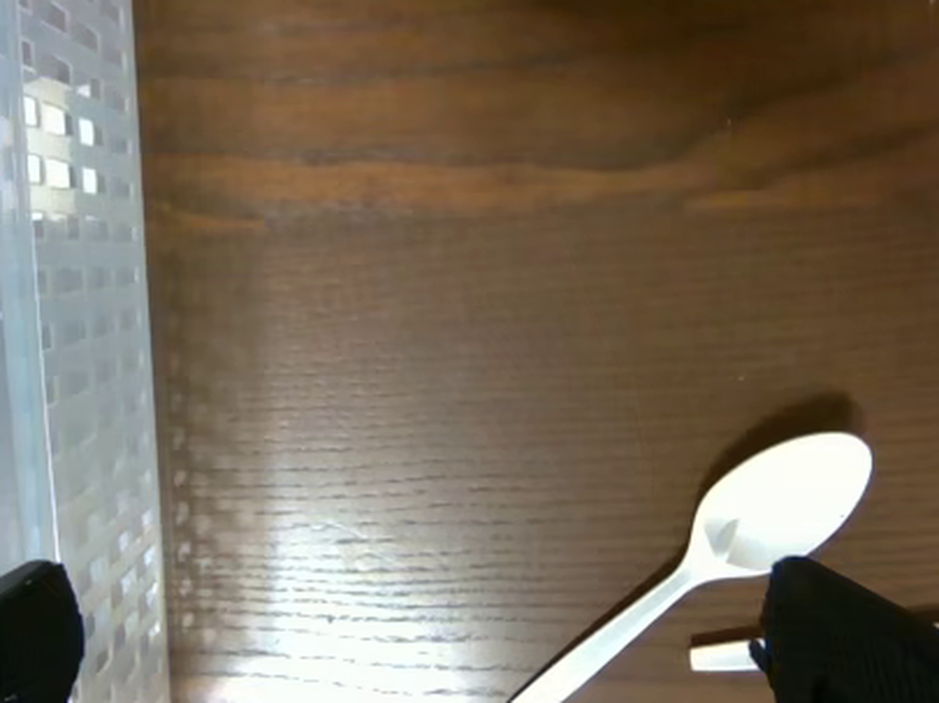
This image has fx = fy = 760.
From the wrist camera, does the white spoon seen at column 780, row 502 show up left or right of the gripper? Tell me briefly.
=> Should be right.
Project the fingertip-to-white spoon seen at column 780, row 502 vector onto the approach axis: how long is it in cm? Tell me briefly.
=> Approximately 12.8cm.
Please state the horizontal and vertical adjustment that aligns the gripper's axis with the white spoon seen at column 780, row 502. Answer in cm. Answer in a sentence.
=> The gripper should go 12.0cm right and 7.6cm down.
